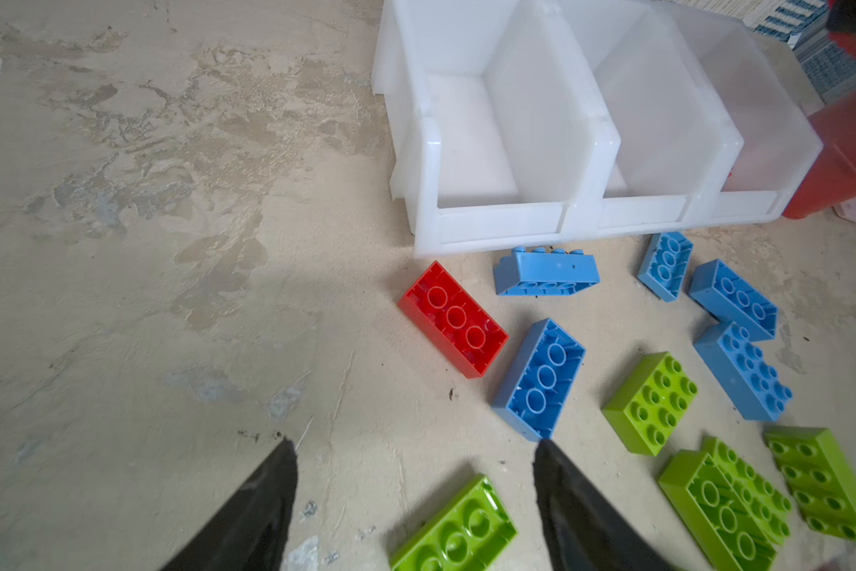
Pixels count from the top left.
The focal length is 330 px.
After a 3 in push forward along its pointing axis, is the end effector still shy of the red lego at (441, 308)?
Yes
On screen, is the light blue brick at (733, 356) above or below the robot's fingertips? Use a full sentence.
The light blue brick at (733, 356) appears above the robot's fingertips in the photo.
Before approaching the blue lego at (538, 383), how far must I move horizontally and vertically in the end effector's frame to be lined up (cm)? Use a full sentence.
In the end effector's frame, pointing the fingers straight at the blue lego at (538, 383) calls for a shift of 7.7 cm right and 6.5 cm down.
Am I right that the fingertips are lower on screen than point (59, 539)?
No.
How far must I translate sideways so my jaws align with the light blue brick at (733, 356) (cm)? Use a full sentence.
To line the gripper up with the light blue brick at (733, 356), it needs to move 24.7 cm right.
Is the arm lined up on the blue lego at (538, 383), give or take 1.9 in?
No
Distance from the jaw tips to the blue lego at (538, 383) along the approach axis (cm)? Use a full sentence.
The approach depth from the fingertips to the blue lego at (538, 383) is about 8.9 cm.
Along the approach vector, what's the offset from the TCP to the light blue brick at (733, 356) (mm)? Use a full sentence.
Ignoring sideways offset, the light blue brick at (733, 356) is ahead of the fingertips along the gripper's pointing direction by 134 mm.
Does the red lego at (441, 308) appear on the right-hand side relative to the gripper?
Yes
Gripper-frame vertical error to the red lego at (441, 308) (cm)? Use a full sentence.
The gripper's vertical error to the red lego at (441, 308), expressed in its own frame, is 2.9 cm down.
